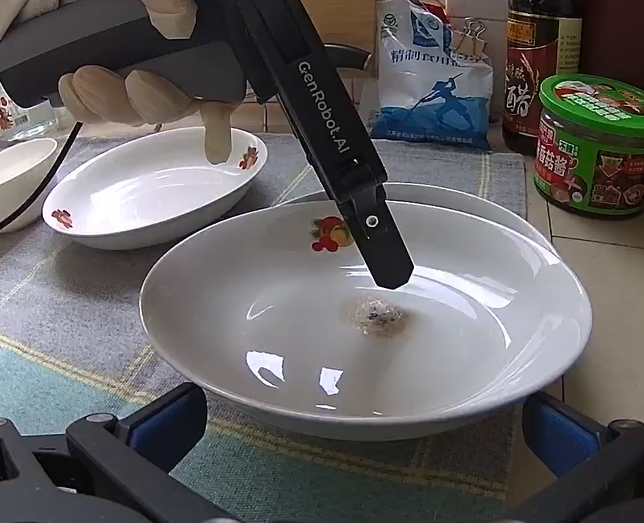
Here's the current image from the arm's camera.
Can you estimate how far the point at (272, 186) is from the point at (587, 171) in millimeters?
Roughly 233 millimeters.

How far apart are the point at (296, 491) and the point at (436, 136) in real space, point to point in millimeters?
Roughly 340 millimeters.

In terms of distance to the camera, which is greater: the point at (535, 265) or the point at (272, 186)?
The point at (272, 186).

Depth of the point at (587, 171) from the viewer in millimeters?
Roughly 305 millimeters.

